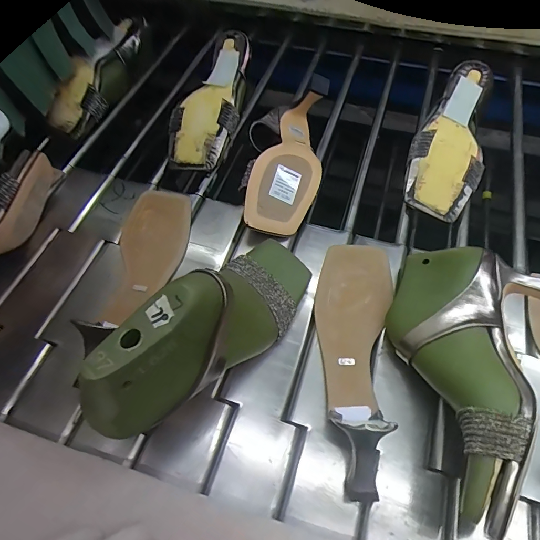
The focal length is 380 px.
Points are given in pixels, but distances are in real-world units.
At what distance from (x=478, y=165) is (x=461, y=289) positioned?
0.624 ft

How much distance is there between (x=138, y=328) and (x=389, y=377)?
0.240 m

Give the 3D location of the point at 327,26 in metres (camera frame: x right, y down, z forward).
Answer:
(0.101, -0.429, 0.664)

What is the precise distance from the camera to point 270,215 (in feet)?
1.386

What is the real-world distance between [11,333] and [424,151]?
0.506 metres

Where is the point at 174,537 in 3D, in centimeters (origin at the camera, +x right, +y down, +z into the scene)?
(-6.2, 17.4, 24.6)

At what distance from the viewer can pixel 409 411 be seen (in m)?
0.343

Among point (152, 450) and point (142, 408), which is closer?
point (142, 408)

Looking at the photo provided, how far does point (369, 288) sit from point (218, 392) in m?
0.188

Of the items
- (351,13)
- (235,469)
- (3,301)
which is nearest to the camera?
(235,469)

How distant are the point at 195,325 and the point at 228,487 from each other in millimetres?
147

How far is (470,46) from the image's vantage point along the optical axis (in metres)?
0.625

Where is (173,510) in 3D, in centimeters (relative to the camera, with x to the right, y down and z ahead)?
(-6.5, 16.3, 25.6)

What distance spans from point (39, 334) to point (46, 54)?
358 millimetres

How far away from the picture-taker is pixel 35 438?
0.943 ft

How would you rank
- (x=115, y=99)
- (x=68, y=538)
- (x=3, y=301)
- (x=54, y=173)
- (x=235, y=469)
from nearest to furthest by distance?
(x=68, y=538) < (x=235, y=469) < (x=3, y=301) < (x=54, y=173) < (x=115, y=99)

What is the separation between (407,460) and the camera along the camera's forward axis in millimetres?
320

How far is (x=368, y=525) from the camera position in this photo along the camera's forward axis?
0.296m

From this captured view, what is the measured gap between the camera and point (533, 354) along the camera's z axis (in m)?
0.366

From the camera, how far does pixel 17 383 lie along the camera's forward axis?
0.359 meters

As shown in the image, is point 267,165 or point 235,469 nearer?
point 235,469

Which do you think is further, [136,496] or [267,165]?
[267,165]

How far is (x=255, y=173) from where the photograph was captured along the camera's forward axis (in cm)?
42.7
